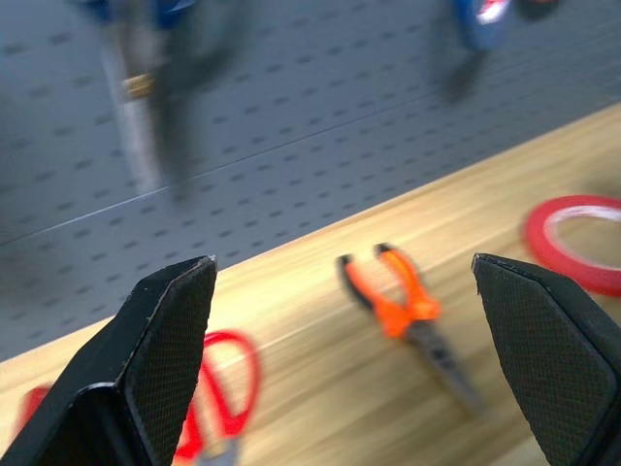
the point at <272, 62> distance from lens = 27 centimetres
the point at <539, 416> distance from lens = 7 centimetres
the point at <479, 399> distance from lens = 24 centimetres
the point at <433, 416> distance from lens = 23 centimetres
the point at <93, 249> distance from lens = 29 centimetres
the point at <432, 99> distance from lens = 34 centimetres
